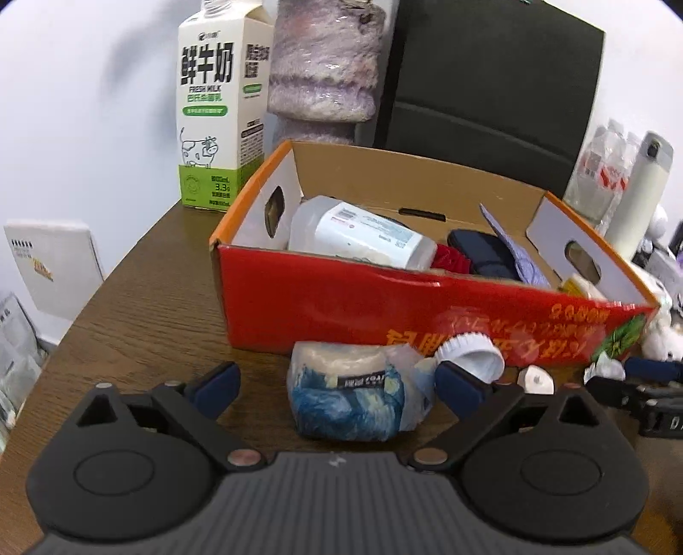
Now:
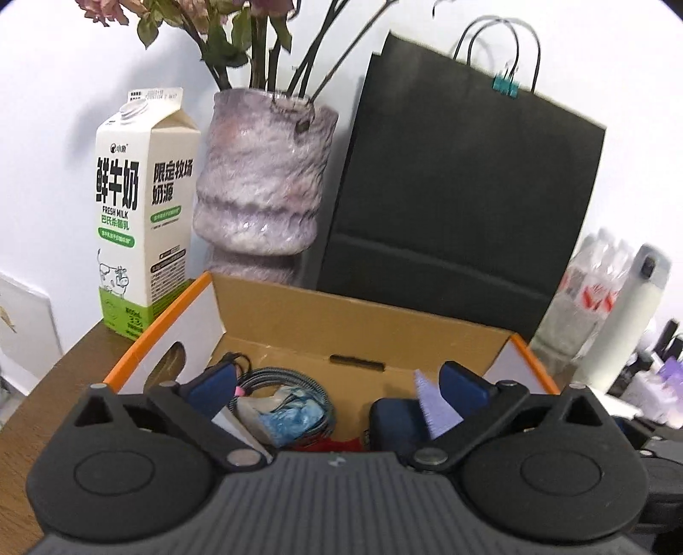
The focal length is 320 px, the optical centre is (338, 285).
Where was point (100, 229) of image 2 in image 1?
[186, 108]
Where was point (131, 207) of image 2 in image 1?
[225, 80]
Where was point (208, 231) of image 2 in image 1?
[287, 104]
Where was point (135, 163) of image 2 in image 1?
[230, 44]
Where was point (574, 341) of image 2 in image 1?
[597, 212]
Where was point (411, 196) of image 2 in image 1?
[455, 73]
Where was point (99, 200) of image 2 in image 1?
[185, 82]
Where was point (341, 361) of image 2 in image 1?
[409, 212]
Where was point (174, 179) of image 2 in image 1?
[258, 60]
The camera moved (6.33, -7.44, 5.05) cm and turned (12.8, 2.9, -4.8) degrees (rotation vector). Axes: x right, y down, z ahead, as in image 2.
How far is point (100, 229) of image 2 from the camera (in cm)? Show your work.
Same point in image 1: (186, 108)
Lens distortion: too large to triangulate
Depth by eye ≈ 22.2 cm
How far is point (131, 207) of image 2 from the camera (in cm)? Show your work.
Same point in image 1: (225, 80)
Lens distortion: too large to triangulate
Depth by eye ≈ 20.8 cm
